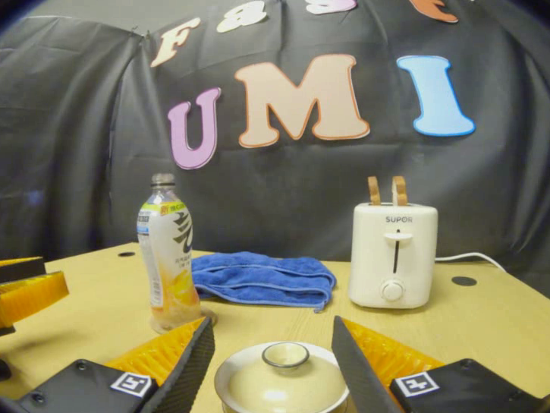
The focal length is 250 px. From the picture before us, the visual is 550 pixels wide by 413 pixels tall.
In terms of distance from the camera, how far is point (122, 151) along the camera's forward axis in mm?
979

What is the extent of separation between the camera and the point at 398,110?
0.579 m

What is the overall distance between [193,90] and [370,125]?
701 mm

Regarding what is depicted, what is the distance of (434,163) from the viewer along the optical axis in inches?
20.84

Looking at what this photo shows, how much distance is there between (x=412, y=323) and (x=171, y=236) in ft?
1.126

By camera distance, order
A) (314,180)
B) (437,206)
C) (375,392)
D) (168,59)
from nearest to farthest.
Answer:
(375,392)
(437,206)
(314,180)
(168,59)

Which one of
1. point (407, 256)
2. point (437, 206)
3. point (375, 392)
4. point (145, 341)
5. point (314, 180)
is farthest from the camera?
point (314, 180)

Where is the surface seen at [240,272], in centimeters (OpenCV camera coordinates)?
(-6.5, 14.1, 43.9)

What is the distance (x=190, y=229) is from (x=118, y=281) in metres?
0.332

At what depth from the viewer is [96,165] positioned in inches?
35.68

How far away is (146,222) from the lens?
25.6 cm

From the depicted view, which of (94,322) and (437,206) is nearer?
(94,322)

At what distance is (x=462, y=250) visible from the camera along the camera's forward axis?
1.602ft

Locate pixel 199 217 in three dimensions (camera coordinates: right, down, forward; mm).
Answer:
(-265, 41, 831)

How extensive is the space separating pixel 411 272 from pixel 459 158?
1.372ft

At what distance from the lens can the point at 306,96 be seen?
2.241 ft

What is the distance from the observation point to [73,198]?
2.623 feet

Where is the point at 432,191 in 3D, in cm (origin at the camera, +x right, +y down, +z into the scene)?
(39.7, -5.0, 52.9)

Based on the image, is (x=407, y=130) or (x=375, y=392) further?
(x=407, y=130)

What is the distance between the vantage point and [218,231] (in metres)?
0.807

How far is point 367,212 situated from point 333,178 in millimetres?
343

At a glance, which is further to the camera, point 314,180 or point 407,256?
point 314,180

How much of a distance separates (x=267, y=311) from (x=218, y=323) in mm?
80
